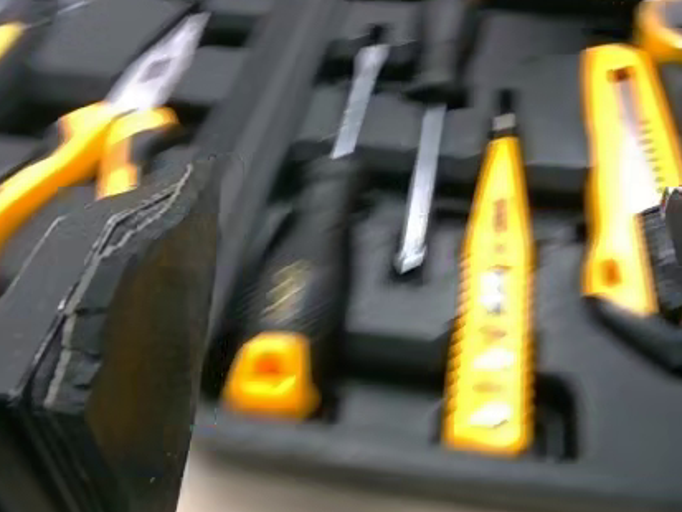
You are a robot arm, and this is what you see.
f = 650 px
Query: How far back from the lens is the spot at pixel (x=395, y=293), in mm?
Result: Roughly 172 mm from the viewpoint.
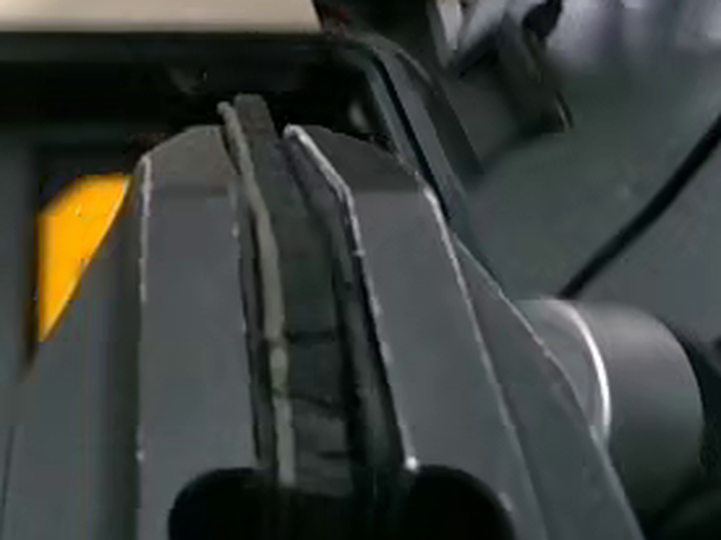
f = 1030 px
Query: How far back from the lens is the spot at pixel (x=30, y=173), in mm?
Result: Roughly 192 mm from the viewpoint.
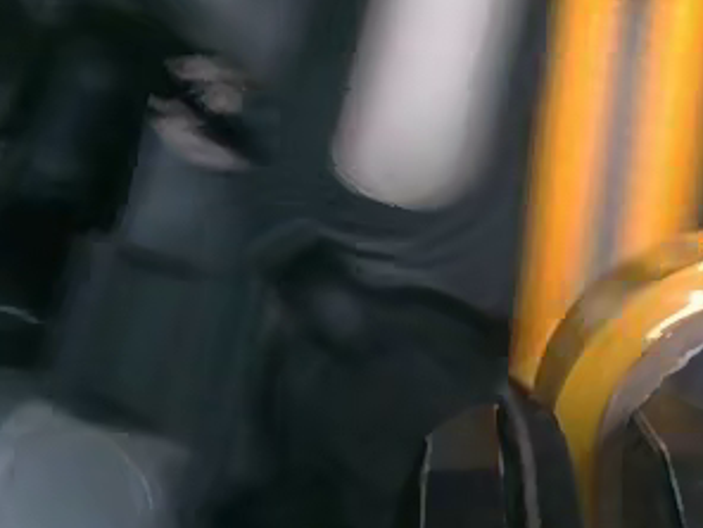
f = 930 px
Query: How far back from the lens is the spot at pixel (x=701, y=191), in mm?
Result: Roughly 169 mm from the viewpoint.
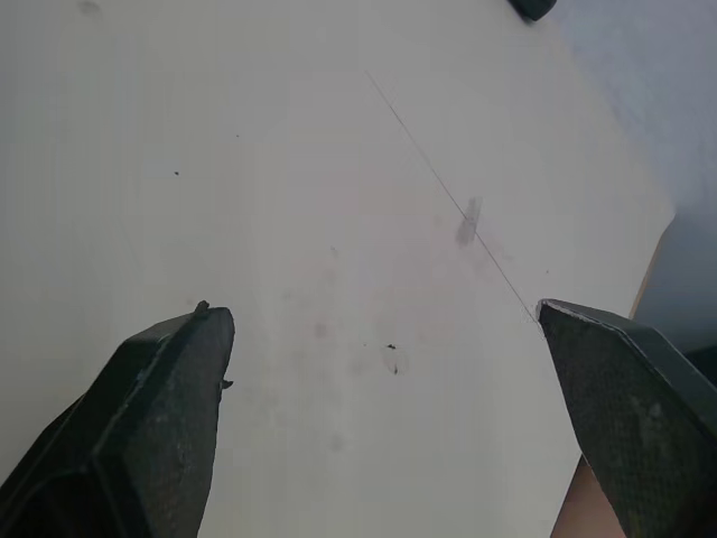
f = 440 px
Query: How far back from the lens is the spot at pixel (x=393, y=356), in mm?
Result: Roughly 204 mm from the viewpoint.
